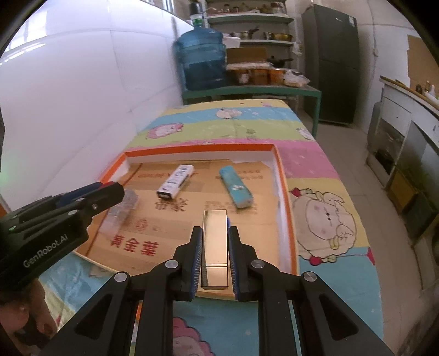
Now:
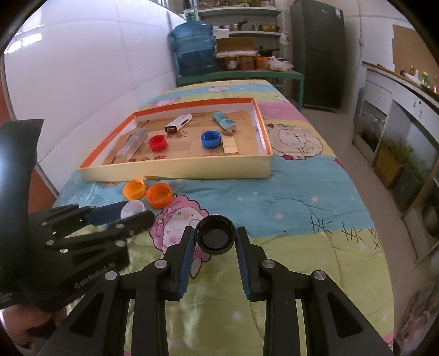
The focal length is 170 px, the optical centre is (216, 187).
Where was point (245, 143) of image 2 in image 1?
[262, 234]
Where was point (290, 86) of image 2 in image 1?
[302, 98]
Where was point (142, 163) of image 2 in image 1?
hidden
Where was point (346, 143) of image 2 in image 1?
[359, 162]
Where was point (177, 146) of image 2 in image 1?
[172, 228]
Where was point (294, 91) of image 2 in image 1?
[307, 104]
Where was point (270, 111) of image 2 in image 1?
[293, 160]
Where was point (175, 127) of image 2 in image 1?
[169, 195]
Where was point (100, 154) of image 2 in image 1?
hidden
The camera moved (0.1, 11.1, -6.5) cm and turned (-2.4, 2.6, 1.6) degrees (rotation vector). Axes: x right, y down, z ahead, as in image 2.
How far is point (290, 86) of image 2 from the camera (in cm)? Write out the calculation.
Match in image 1: (302, 98)
Lens distortion: too large to triangulate
Depth by eye ≈ 183.0 cm
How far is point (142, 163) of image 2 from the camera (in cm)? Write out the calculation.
Match in image 1: hidden, so can't triangulate
Depth by eye ≈ 19.5 cm
